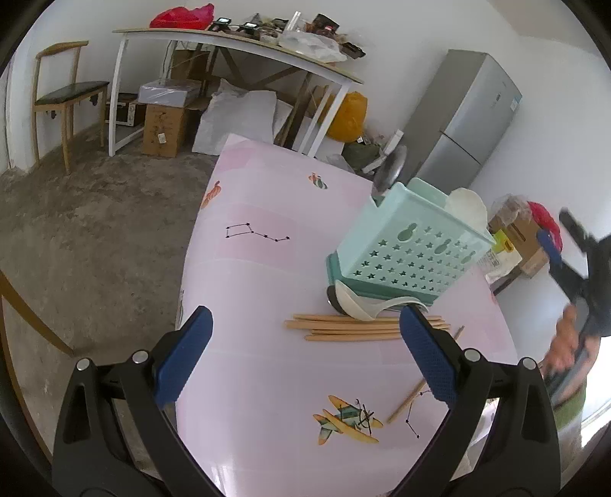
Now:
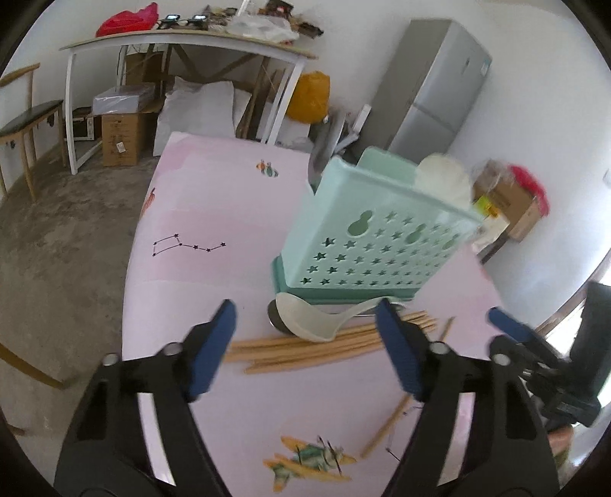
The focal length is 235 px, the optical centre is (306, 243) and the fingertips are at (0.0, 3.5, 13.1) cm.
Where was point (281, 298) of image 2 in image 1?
[338, 284]
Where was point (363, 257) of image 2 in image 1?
[403, 259]
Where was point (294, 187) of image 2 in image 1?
[340, 200]
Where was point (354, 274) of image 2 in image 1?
[393, 273]
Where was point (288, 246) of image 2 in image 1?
[344, 245]
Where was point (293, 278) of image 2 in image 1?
[348, 270]
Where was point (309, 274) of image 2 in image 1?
[361, 267]
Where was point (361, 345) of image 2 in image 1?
[389, 332]
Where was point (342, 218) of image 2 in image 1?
[396, 226]
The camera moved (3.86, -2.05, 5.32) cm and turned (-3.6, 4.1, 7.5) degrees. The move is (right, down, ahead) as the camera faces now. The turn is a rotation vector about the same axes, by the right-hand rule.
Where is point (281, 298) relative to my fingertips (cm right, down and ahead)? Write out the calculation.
In image 1: (338, 284)
Lens distortion: small
Corrected for the turn = (338, 284) rotated by (3.6, -4.1, -7.5) degrees = (325, 265)
Shift in x = 325 − 281 = 44 px
Pixels from centre = 325 − 306 = 19 px
Depth = (focal length × move right − pixels from centre × move ahead) ÷ shift = (235 × 3.86 − 19 × 5.32) ÷ 44 = (907.1 − 101.08) ÷ 44 = 806.02 ÷ 44 = 18.3 cm
Right of the camera = (x − centre x) × depth ÷ focal length = (281 − 306) × 18.3 ÷ 235 = -1.9 cm
Down from the camera = (y − centre y) × depth ÷ focal length = (298 − 243) × 18.3 ÷ 235 = 4.3 cm
Offset = (right, down, depth) − fingertips = (-1.9, 4.3, 18.3) − (0.0, 3.5, 13.1) = (-1.9, 0.8, 5.2) cm
If I closed now, would that point be between the fingertips? no
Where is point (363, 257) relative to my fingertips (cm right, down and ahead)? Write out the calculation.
In image 1: (403, 259)
Lens distortion: small
Corrected for the turn = (403, 259) rotated by (3.6, -4.1, -7.5) degrees = (384, 233)
Shift in y = 233 − 257 = -24 px
Pixels from centre = 233 − 243 = -10 px
Depth = (focal length × move down − pixels from centre × move ahead) ÷ shift = (235 × (-2.05) − (-10) × 5.32) ÷ (-24) = (-481.75 − (-53.2)) ÷ (-24) = -428.55 ÷ (-24) = 17.9 cm
Right of the camera = (x − centre x) × depth ÷ focal length = (363 − 306) × 17.9 ÷ 235 = 4.3 cm
Down from the camera = (y − centre y) × depth ÷ focal length = (257 − 243) × 17.9 ÷ 235 = 1.1 cm
Offset = (right, down, depth) − fingertips = (4.3, 1.1, 17.9) − (0.0, 3.5, 13.1) = (4.3, -2.4, 4.8) cm
If I closed now, would that point be between the fingertips? no
